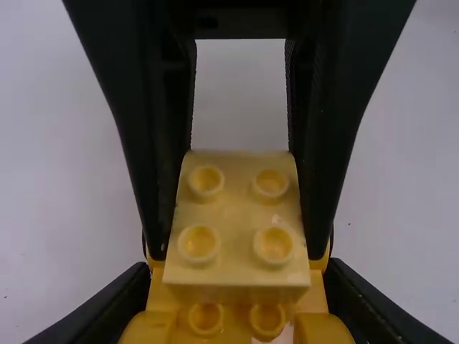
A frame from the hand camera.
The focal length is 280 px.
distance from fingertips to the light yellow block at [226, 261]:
0.032 m.
